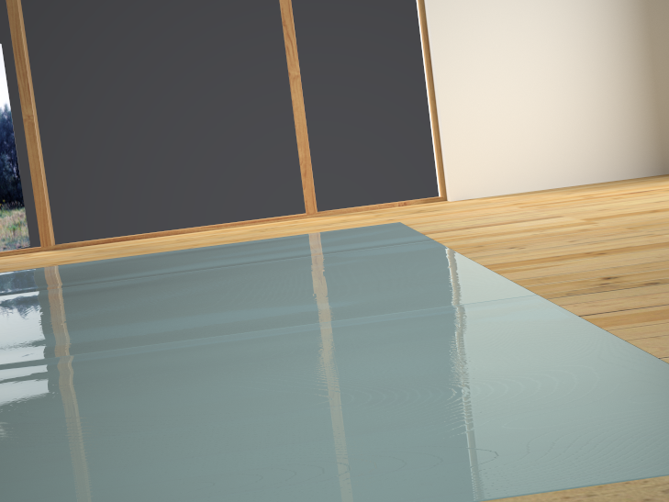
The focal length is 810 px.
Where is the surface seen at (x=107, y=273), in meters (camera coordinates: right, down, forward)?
(-1.04, 0.10, 3.74)

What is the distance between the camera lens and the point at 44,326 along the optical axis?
249 centimetres

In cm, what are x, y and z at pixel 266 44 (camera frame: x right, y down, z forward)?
(-48, -146, 566)

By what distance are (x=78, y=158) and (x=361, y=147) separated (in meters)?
2.00

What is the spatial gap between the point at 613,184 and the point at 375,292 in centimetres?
352

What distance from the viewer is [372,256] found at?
3200mm

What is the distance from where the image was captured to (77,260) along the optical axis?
467 centimetres

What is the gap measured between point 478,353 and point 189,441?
0.59 meters

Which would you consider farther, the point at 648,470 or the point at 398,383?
the point at 398,383

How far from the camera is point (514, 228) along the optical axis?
358 cm

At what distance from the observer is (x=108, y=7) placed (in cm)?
557

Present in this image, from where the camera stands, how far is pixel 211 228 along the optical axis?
576 centimetres

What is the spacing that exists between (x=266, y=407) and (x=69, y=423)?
0.35m

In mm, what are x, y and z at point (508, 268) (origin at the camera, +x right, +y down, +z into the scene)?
(534, 52, 2511)

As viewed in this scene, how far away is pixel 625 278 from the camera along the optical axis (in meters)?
2.13

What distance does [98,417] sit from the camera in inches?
56.8

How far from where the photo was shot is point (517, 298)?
2.03m

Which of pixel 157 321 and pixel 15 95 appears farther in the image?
pixel 15 95

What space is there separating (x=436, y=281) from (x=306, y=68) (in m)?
3.57

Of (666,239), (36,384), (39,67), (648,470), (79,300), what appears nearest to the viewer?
(648,470)

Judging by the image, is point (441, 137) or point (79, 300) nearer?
point (79, 300)

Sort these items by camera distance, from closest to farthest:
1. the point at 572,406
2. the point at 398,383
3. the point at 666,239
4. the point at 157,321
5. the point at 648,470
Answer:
the point at 648,470, the point at 572,406, the point at 398,383, the point at 157,321, the point at 666,239

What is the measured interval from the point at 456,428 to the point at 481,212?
3.47 metres
